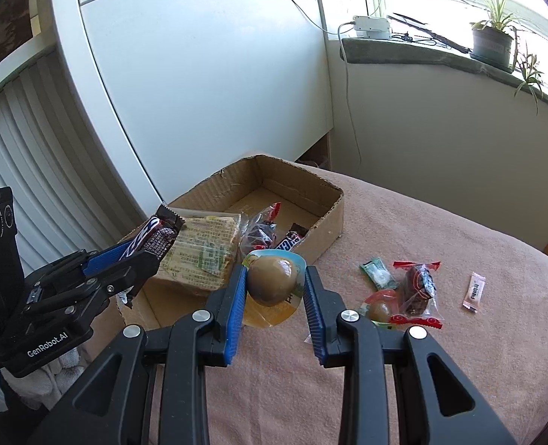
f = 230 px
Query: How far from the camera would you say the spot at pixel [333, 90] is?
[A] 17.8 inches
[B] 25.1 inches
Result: B
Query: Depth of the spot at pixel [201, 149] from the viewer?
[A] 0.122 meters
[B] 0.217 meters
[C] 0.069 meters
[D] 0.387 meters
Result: D
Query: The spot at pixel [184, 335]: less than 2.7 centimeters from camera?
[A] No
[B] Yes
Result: A
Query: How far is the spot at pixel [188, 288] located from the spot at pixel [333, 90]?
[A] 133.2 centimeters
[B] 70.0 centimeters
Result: B
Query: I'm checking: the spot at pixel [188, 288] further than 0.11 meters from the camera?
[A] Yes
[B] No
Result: A
